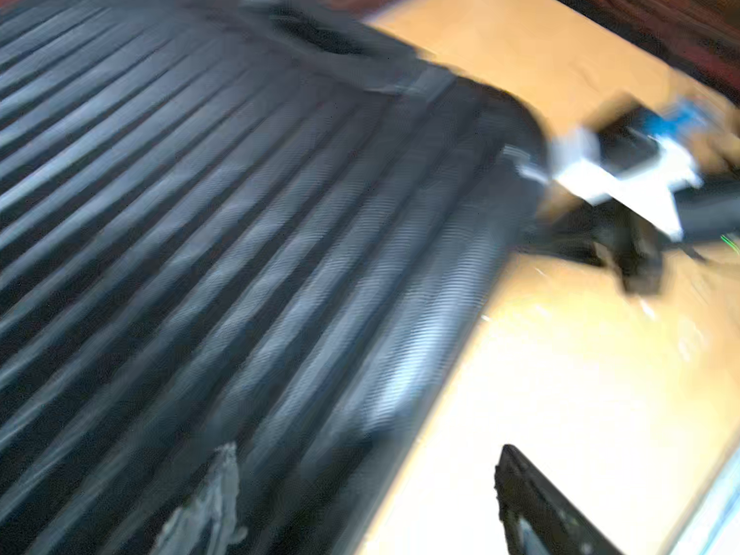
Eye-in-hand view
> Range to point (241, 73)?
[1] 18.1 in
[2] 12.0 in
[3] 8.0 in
[3] 8.0 in
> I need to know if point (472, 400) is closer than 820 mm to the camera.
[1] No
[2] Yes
[2] Yes
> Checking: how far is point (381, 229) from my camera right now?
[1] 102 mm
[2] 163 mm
[2] 163 mm
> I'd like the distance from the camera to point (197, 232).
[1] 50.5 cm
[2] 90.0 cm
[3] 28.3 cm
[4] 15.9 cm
[4] 15.9 cm
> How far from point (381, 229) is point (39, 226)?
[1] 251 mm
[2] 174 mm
[2] 174 mm
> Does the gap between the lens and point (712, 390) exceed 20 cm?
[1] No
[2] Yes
[2] Yes
